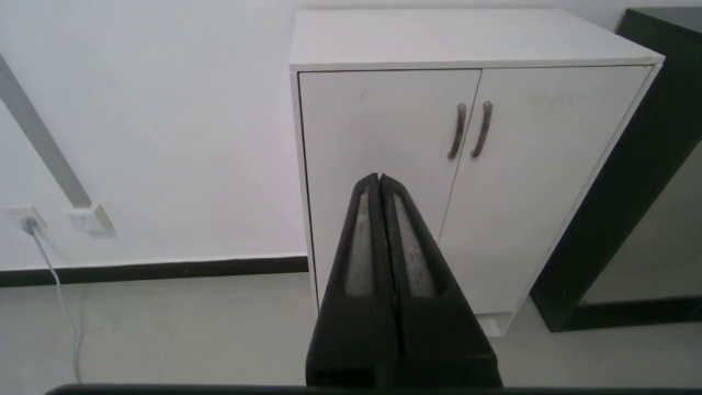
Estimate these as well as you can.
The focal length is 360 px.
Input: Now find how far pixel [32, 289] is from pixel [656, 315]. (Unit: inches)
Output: 66.4 in
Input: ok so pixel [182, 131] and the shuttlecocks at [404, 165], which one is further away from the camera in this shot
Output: I don't see the shuttlecocks anywhere in the frame.
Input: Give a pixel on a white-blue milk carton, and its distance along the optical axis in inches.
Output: I can't see the white-blue milk carton here.
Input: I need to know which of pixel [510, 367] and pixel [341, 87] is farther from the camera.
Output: Pixel [510, 367]
